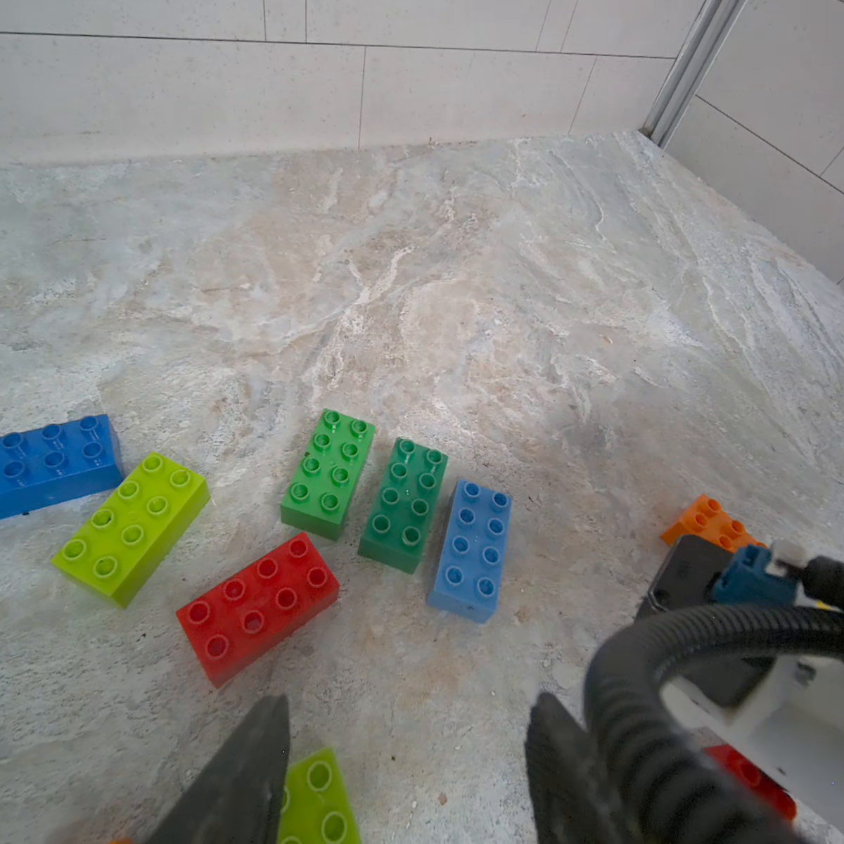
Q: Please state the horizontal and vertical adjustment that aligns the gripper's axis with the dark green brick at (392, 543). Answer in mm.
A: 8 millimetres to the left, then 58 millimetres down.
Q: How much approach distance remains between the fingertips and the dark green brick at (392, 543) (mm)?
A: 123 millimetres.
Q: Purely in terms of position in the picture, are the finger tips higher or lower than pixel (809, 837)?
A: Higher.
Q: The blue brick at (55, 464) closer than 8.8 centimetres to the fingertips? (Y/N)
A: N.
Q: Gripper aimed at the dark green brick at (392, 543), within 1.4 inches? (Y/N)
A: N.
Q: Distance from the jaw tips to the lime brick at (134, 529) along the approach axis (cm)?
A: 10.9 centimetres.
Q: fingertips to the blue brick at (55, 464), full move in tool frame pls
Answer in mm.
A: 165 millimetres to the left, then 20 millimetres down, then 130 millimetres forward.
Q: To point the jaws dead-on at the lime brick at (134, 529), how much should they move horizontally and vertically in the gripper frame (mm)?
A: 122 millimetres to the left, then 39 millimetres down.
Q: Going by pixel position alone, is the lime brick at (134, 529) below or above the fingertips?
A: Above.
